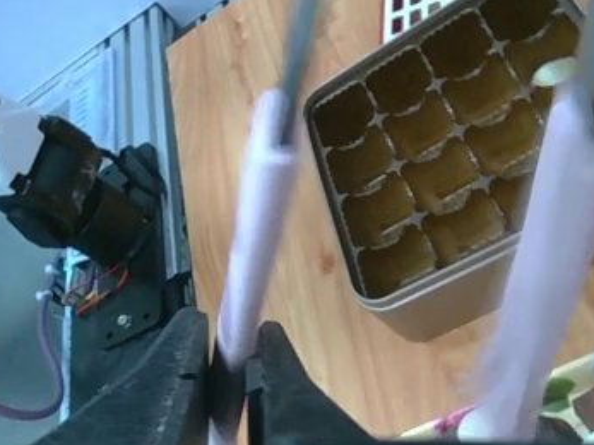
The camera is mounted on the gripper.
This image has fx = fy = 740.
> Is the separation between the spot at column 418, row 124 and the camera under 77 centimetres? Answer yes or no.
Yes
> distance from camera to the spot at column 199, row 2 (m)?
0.828 metres from the camera.
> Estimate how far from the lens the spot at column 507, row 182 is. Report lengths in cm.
The camera is 42.7 centimetres from the spot at column 507, row 182.
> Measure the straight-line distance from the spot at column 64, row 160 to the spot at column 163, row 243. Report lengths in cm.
About 11.3 centimetres apart.
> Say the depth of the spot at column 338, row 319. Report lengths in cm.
Maybe 49.1 centimetres.
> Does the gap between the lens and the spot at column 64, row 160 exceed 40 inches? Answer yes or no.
No
